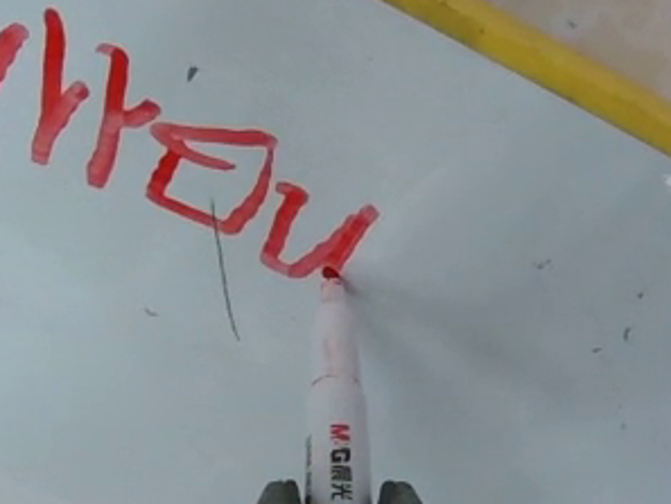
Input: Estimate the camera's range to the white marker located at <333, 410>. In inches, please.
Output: about 5.4 in
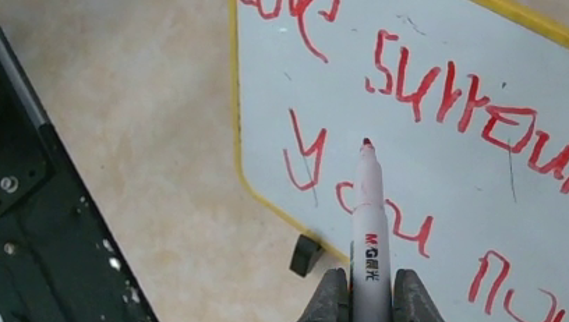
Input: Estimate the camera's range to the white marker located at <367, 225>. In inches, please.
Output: about 6.0 in
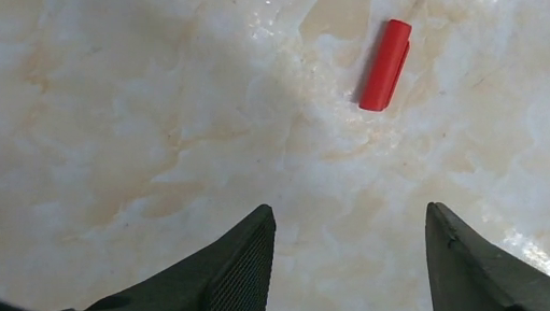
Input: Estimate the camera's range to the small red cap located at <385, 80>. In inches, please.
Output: about 8.1 in
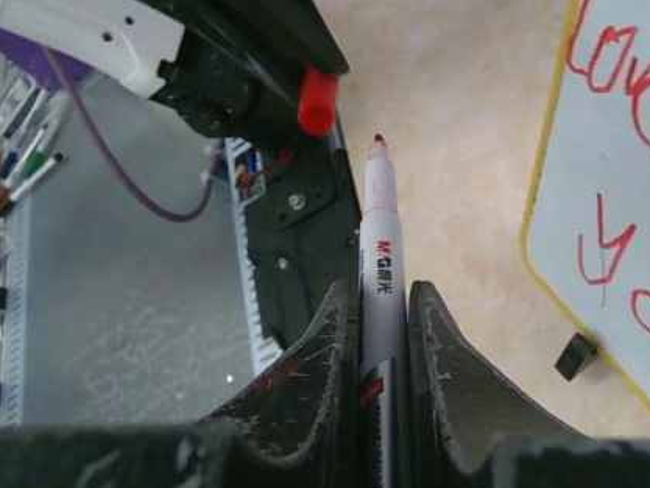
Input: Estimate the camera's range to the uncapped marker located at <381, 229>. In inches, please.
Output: about 6.0 in
